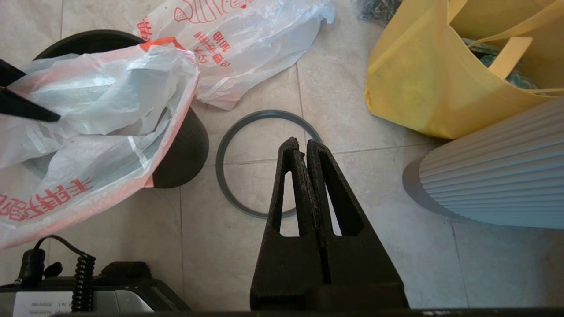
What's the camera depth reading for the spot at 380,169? about 658 mm
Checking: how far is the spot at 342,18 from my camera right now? about 742 mm
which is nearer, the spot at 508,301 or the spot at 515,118 the spot at 515,118
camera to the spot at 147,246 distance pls about 637 mm
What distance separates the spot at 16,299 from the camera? about 380 mm
